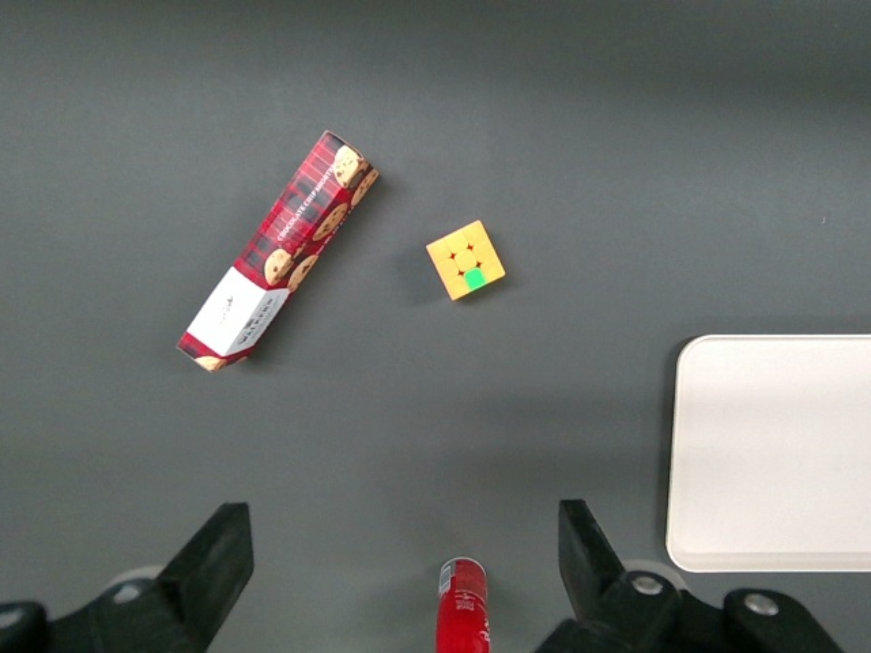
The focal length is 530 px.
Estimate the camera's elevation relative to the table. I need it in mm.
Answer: It's 547 millimetres up.
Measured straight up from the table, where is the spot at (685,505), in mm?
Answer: It's 0 millimetres up.
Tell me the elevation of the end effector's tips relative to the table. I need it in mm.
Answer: The drop is 392 millimetres.
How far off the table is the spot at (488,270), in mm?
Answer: It's 56 millimetres up.
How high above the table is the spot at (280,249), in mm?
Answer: Its height is 86 millimetres.
